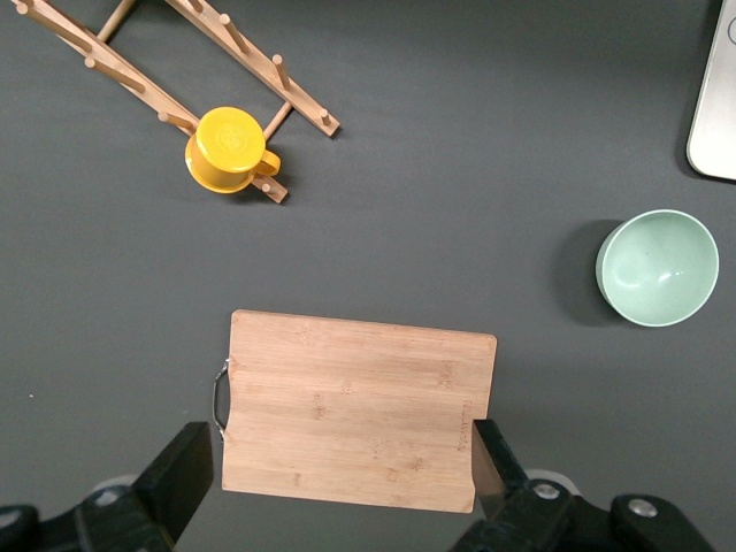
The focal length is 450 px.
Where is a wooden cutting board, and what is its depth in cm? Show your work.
Position in the image: (351, 411)
Edges: (347, 502), (364, 322)
Apparent size = sqrt((364 - 347)**2 + (502 - 322)**2) = 181 px
Physical size ~ 23.9 cm
Depth = focal length * physical size / apparent size = 450 * 23.9 / 181 = 59.4 cm
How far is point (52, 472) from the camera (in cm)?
58.3
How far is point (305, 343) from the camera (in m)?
0.55
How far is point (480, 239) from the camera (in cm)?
55.1
